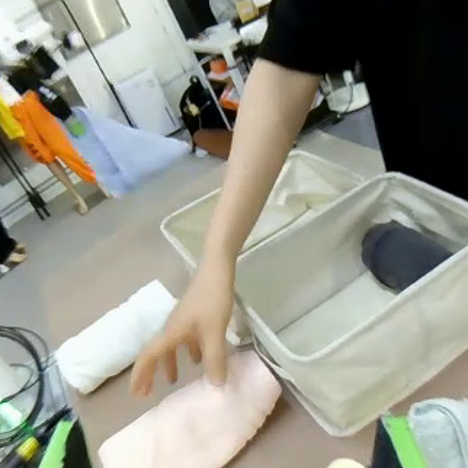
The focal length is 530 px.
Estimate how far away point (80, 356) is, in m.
0.783
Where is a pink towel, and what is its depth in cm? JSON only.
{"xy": [175, 445], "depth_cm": 58.1}
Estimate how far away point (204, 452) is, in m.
0.585
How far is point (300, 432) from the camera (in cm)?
60.2
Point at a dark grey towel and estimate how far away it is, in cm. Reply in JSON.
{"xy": [398, 252], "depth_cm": 65.7}
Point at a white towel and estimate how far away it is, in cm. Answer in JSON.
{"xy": [108, 346], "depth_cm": 78.7}
